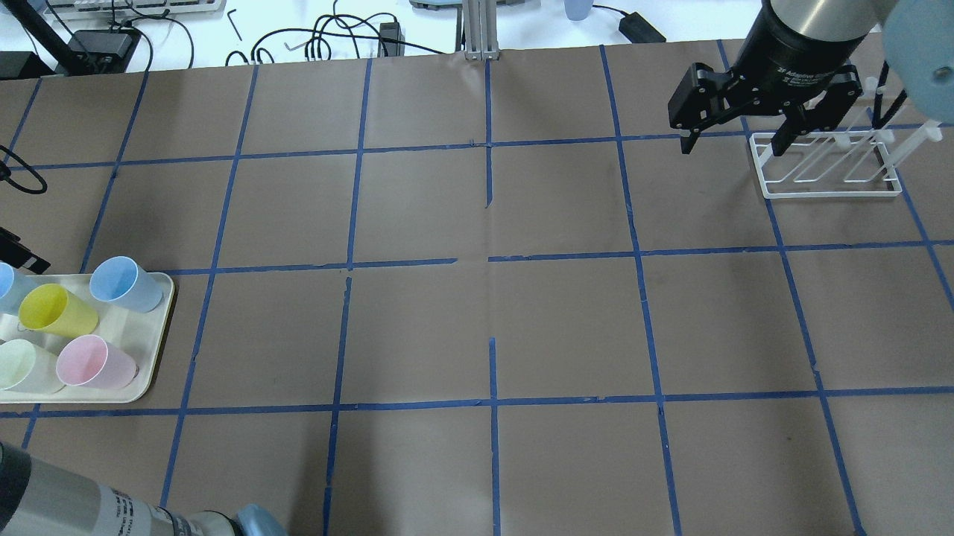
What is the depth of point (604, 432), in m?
0.761
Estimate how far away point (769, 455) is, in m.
0.740
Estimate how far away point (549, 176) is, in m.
0.946
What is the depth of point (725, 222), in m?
0.889
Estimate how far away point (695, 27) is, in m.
1.181
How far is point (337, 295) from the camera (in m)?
0.870
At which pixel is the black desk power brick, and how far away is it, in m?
(632, 25), 1.166 m
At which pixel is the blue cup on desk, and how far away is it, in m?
(575, 10), 1.182 m
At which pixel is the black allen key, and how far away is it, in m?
(232, 11), 1.289 m
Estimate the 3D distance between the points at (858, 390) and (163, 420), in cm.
104.7
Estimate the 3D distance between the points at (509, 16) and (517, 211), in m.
0.582
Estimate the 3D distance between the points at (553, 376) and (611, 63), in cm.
64.5
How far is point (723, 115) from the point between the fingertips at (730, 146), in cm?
7.9
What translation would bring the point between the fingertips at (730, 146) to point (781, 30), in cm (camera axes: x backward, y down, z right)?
16.0, -4.7, -4.0
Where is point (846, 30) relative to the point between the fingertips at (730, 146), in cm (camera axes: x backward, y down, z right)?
18.3, -3.7, -0.9
